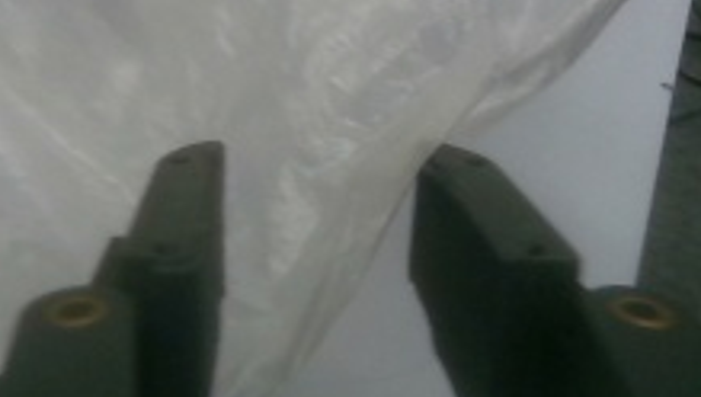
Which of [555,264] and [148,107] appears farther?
[148,107]

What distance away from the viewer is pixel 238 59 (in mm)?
161

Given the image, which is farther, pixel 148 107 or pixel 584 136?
pixel 584 136

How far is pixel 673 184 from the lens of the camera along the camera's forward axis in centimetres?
110.6

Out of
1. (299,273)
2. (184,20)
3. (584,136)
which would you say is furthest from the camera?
(584,136)

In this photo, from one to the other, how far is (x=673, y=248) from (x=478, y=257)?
3.589 feet

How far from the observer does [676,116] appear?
1143 millimetres

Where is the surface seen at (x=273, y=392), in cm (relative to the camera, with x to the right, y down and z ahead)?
(-1.6, 3.9, 14.4)

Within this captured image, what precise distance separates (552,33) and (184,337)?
11.4 cm

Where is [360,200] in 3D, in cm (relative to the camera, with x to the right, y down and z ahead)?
(0.1, 0.0, 14.2)

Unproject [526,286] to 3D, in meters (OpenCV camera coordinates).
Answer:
(0.018, 0.009, 0.076)

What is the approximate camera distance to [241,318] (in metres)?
0.135

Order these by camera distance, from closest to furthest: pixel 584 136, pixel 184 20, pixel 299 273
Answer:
1. pixel 299 273
2. pixel 184 20
3. pixel 584 136

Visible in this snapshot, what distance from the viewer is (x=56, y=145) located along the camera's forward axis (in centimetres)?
15.3

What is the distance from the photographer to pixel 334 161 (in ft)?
0.481

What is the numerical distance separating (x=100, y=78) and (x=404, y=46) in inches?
2.82

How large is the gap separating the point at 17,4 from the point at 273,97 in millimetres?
69

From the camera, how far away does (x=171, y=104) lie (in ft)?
0.518

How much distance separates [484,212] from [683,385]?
2.8 cm

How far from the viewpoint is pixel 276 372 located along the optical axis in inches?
5.34

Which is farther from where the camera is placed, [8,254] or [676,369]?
[8,254]

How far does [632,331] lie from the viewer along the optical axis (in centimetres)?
7.0

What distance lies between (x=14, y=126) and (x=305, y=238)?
7.4cm
